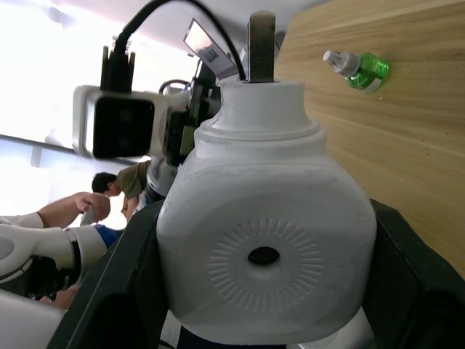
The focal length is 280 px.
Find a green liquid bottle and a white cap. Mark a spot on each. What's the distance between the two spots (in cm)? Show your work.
Green liquid bottle: at (365, 70), depth ≈ 33.1 cm
White cap: at (344, 62), depth ≈ 32.6 cm
Offset in the image plane ≈ 2.8 cm
Depth offset = 33.1 − 32.6 = 0.5 cm
Distance = √(offset in the image plane² + depth offset²) = √(2.8² + 0.5²) = 2.8 cm
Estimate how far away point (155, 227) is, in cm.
7.4
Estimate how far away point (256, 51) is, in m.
0.076
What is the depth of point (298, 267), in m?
0.074
